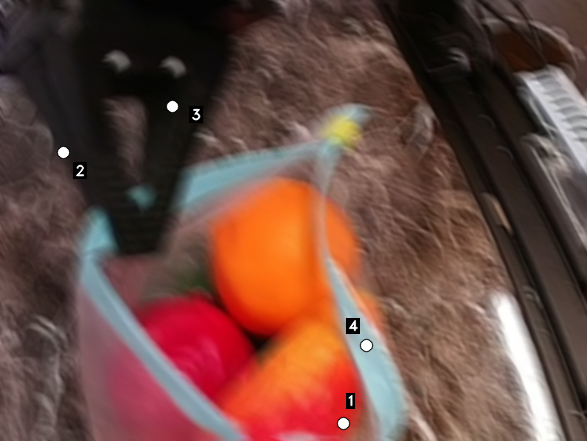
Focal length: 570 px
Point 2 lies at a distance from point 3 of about 41 mm.
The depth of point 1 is 217 mm.
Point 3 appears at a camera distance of 193 mm.
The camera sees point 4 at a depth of 220 mm.
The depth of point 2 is 176 mm.
